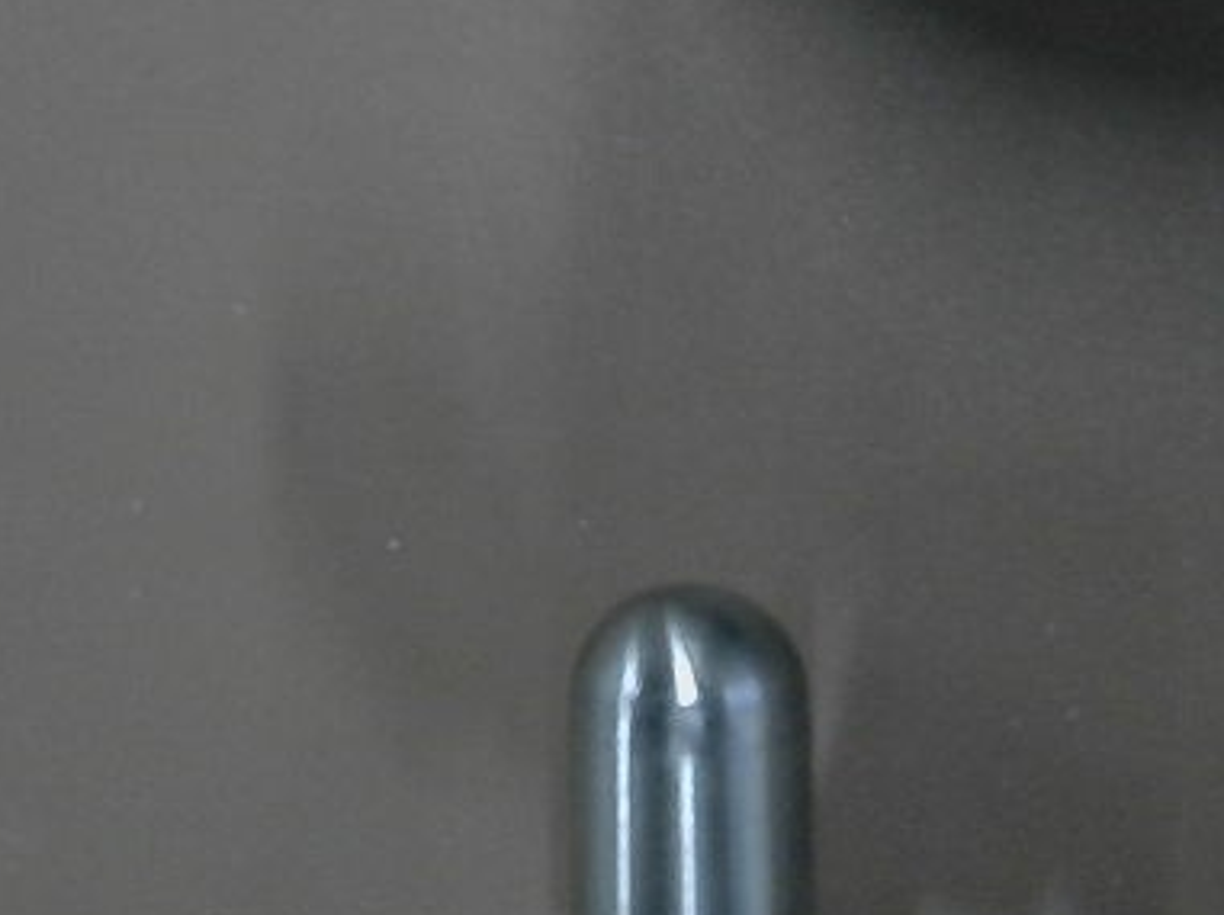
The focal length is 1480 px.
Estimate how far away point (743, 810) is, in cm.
14.2
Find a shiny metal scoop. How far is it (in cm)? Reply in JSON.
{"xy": [689, 698], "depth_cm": 14.3}
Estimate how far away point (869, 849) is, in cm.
16.5
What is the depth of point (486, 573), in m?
0.18
